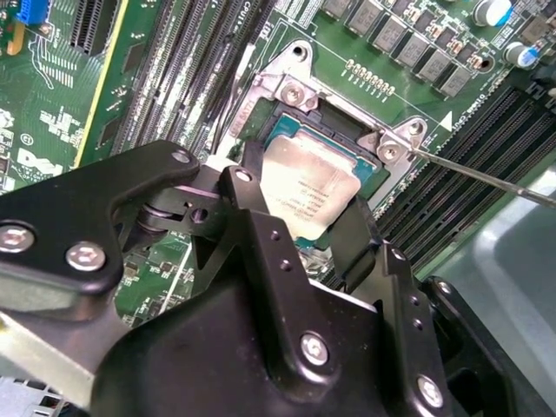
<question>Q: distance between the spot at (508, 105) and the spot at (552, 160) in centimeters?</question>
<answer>3.8 centimeters</answer>
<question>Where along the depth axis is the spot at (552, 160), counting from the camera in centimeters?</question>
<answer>14.8 centimeters, roughly.</answer>
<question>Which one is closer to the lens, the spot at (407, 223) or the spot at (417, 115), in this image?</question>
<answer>That would be the spot at (417, 115).</answer>
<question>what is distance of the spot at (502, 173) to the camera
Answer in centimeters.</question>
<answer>Approximately 14.9 centimeters.</answer>
